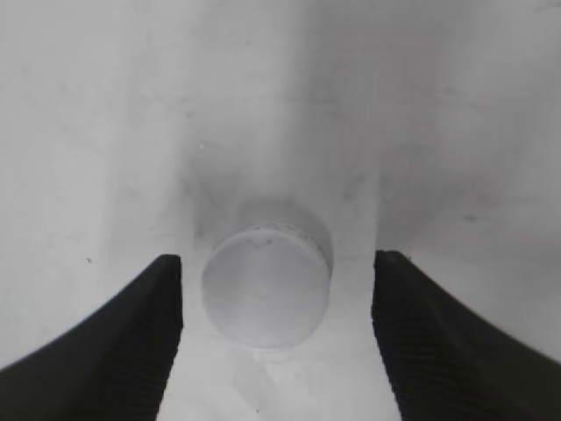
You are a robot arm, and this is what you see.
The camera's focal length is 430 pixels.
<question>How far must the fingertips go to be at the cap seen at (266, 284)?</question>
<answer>1.7 cm.</answer>
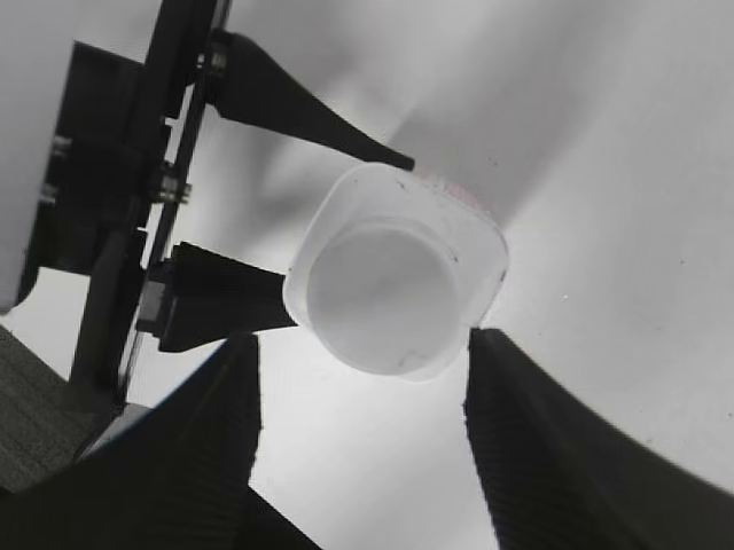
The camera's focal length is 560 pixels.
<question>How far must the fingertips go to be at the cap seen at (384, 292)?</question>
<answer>2.3 cm.</answer>
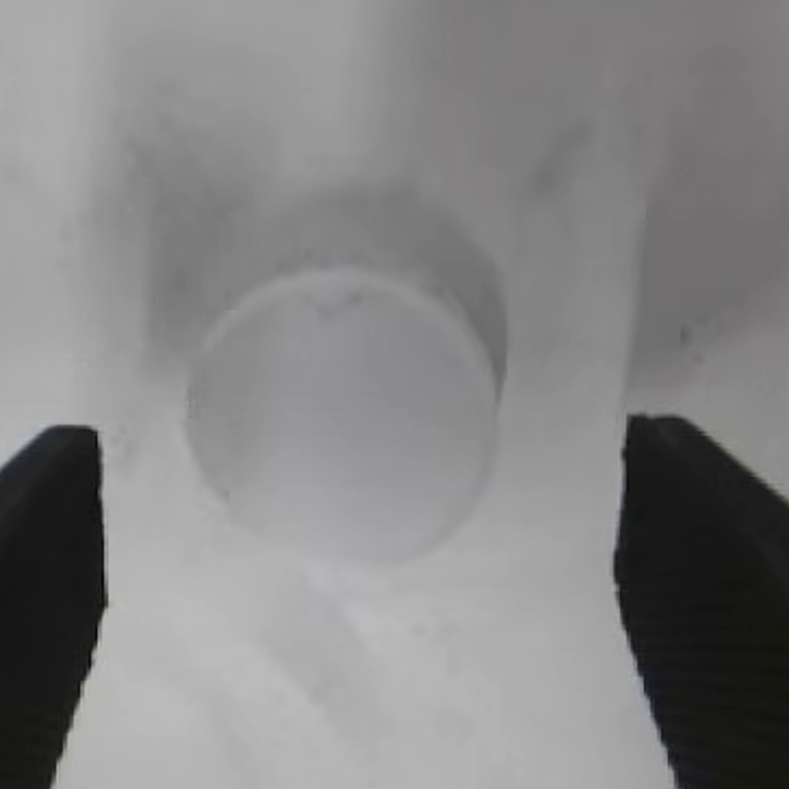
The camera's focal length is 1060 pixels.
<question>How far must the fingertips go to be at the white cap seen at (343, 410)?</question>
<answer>2.1 cm.</answer>
